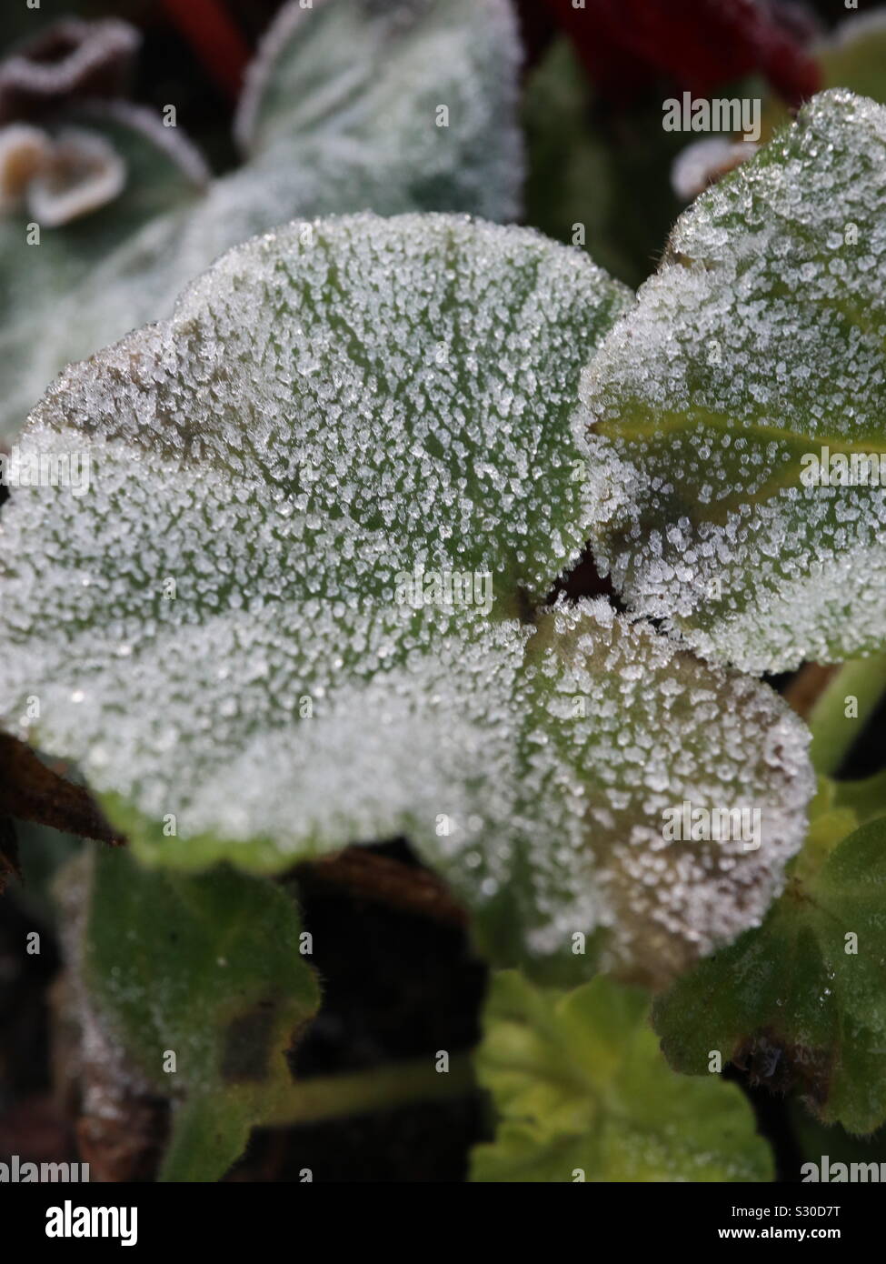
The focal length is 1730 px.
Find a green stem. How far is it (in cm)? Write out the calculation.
Position in the image: (369, 1091)
Edge pixels: (265, 1111), (472, 1071)
Size in pixels = sqrt((472 - 265)**2 + (1111 - 1071)**2) = 211 px
Real size ~ 1.6 cm
Depth = focal length * real size / size in pixels = 1730 * 1.6 / 211 = 13.1 cm
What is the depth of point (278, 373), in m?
0.09
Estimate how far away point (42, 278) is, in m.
0.15
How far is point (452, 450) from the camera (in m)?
0.09
